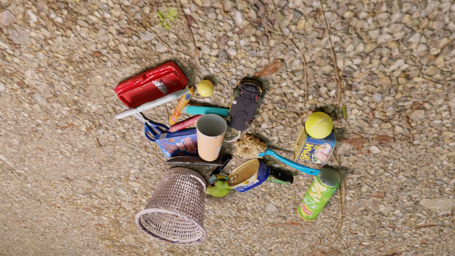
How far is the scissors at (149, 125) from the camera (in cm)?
94.3
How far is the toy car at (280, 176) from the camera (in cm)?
99.6
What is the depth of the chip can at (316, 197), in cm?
100.7
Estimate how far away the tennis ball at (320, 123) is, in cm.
79.3
